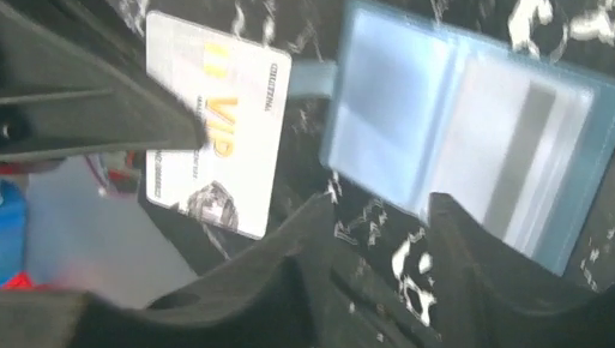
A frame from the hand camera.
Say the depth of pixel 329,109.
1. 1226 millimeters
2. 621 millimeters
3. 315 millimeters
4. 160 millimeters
3
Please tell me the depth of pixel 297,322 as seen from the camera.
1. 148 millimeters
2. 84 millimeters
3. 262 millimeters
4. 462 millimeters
2
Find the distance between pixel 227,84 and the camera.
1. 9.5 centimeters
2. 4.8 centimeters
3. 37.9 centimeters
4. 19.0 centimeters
4
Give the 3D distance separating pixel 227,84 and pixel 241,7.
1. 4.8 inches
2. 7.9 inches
2
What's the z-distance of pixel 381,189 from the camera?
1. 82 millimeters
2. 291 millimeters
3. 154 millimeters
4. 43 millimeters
2
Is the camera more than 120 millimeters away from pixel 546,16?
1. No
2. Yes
2
